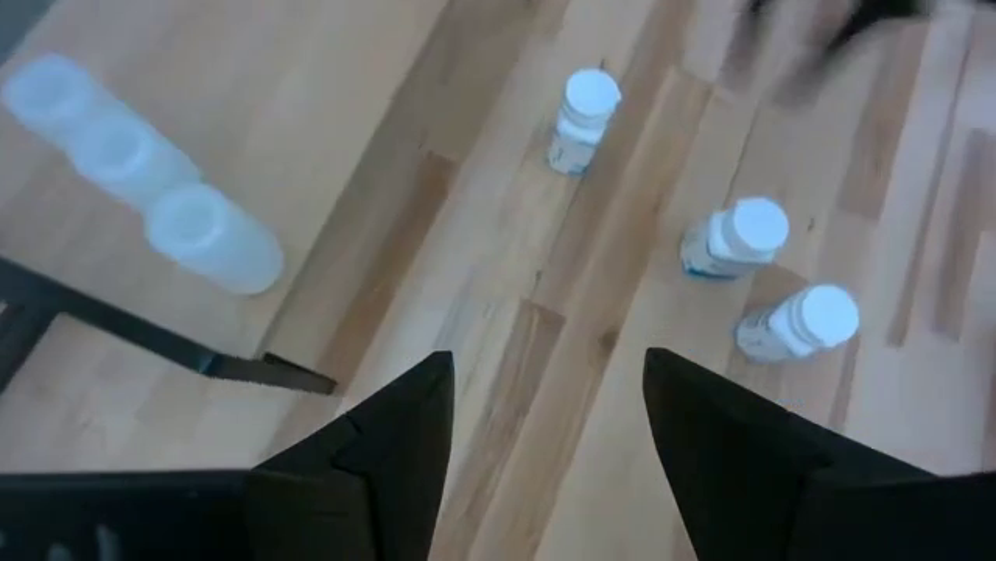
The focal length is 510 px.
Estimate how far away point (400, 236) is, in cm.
41.0
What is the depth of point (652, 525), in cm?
36.7
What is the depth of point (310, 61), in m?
0.278
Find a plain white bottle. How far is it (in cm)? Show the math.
Position in the image: (203, 231)
Opposite edges: (156, 201), (277, 277)
Size in the image = √((277 - 156)² + (277 - 201)²) = 143 px
Real size ≈ 5.7 cm
Depth = focal length · real size / size in the image = 510 · 5.7 / 143 = 20.3 cm
